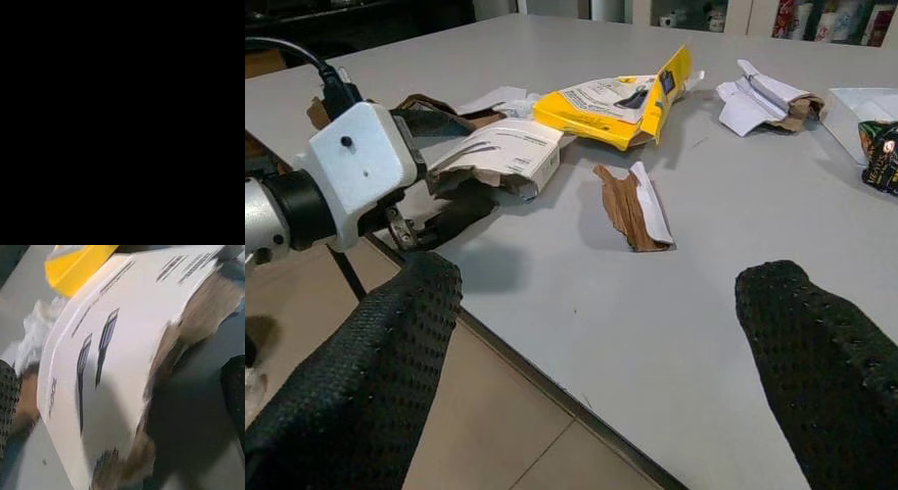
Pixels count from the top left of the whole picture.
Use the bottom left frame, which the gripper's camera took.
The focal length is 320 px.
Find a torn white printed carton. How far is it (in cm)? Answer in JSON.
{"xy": [132, 358], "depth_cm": 8.9}
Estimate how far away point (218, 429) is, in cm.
9.7
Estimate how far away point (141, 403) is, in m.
0.079
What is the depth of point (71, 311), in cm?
17.2
